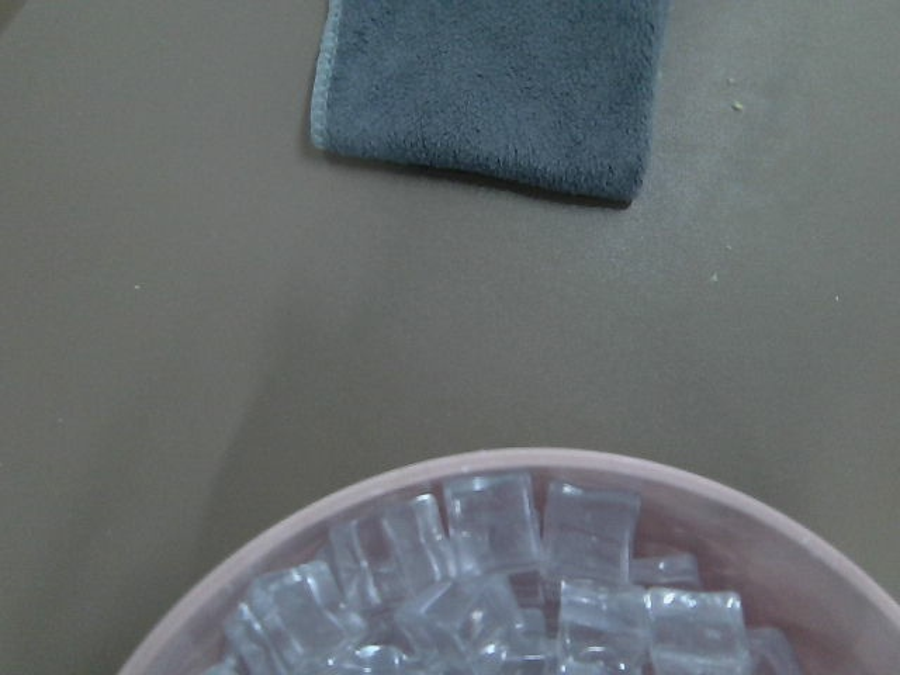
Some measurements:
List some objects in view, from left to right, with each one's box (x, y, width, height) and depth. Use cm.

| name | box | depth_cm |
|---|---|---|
| pink bowl | [120, 449, 780, 226] | 18.4 |
| clear plastic cube | [225, 561, 141, 114] | 16.5 |
| gray cloth | [311, 0, 357, 202] | 23.8 |
| clear plastic cube | [328, 495, 125, 118] | 17.0 |
| clear plastic cube | [397, 575, 128, 100] | 17.1 |
| clear plastic cube | [443, 472, 97, 103] | 17.3 |
| clear plastic cube | [543, 481, 97, 105] | 17.6 |
| clear plastic cube | [557, 581, 94, 94] | 17.0 |
| clear plastic cube | [630, 553, 72, 36] | 18.5 |
| clear plastic cube | [647, 588, 104, 87] | 16.8 |

